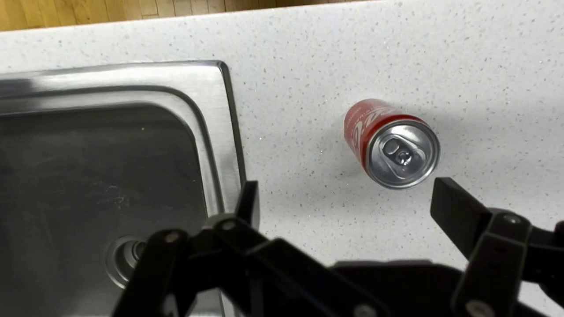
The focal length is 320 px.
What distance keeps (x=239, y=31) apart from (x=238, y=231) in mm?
261

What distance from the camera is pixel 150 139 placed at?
402 mm

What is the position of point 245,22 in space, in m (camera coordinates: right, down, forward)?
(-0.038, -0.135, 0.319)

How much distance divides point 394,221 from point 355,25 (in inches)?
8.81

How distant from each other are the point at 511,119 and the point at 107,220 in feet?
1.869

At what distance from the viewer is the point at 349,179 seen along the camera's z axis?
14.46 inches

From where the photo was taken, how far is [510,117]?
34.5 centimetres

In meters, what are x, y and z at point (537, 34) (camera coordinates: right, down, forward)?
(0.249, -0.124, 0.320)

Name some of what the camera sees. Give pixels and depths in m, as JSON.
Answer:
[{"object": "can", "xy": [402, 153], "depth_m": 0.241}]

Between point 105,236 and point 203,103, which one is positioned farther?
point 105,236

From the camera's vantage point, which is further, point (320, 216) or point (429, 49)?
point (320, 216)

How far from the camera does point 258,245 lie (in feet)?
0.324

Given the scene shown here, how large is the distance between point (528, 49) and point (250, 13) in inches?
11.01

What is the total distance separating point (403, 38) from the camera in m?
0.322

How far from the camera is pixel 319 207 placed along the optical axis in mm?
379

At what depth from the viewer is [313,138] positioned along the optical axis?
0.353 m

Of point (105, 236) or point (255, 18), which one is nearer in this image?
point (255, 18)

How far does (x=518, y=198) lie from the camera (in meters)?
0.372
